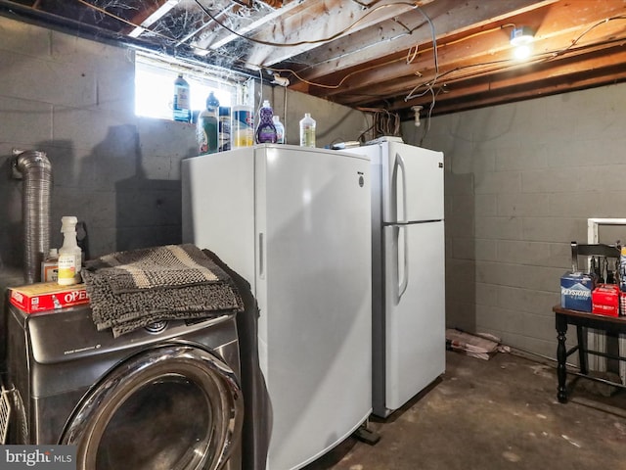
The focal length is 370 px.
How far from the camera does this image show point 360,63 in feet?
7.96

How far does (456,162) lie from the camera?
356 centimetres

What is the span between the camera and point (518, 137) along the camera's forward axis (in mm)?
3189

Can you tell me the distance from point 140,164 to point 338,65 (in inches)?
55.6

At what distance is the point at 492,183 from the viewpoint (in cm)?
335

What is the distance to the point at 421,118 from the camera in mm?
3785

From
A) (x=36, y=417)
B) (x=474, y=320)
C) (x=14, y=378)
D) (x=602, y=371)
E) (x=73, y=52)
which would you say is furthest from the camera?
(x=474, y=320)

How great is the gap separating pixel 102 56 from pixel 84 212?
82 centimetres

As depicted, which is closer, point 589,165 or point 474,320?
point 589,165

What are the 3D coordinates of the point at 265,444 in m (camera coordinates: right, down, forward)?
(-0.20, 0.89, 1.59)

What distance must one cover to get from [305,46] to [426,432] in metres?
2.33

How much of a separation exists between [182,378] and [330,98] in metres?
2.61

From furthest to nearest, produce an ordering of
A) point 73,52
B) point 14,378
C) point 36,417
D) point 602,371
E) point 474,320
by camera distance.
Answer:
point 474,320
point 602,371
point 73,52
point 14,378
point 36,417

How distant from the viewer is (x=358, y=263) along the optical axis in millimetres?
1942

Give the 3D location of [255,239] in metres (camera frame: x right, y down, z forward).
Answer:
(-0.24, 0.02, 1.57)

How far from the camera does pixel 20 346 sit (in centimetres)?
119

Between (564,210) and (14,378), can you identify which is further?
(564,210)

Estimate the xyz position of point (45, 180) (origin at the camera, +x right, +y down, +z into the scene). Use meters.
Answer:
(-1.18, -0.24, 1.65)

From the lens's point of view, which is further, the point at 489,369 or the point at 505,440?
the point at 489,369

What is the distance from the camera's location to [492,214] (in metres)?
3.36

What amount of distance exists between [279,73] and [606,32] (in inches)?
77.6

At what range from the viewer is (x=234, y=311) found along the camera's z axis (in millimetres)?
1508

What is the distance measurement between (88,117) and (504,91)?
10.1ft
